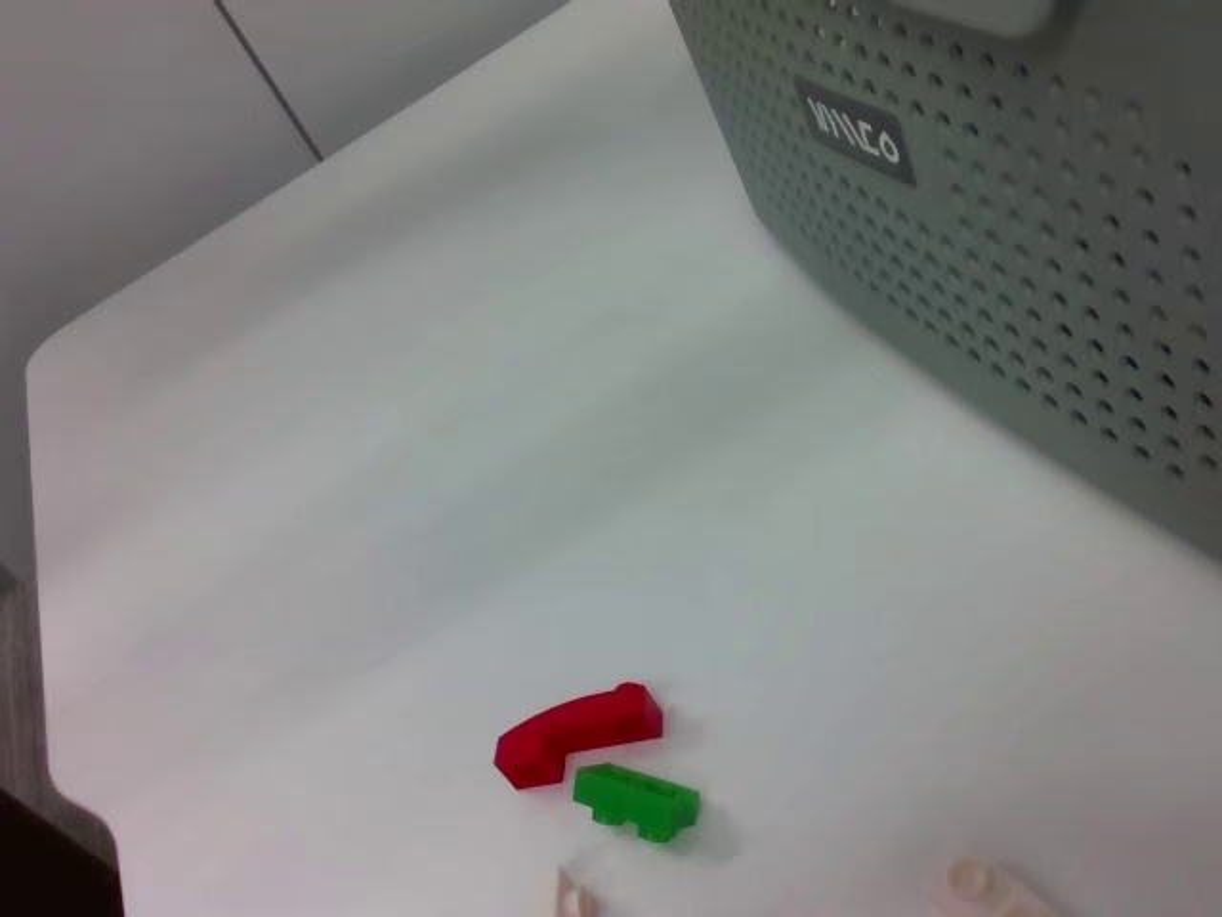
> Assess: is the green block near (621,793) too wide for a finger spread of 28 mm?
No
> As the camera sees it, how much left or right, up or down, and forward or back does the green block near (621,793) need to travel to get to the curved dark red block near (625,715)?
Right: 1 mm, up: 17 mm, forward: 19 mm
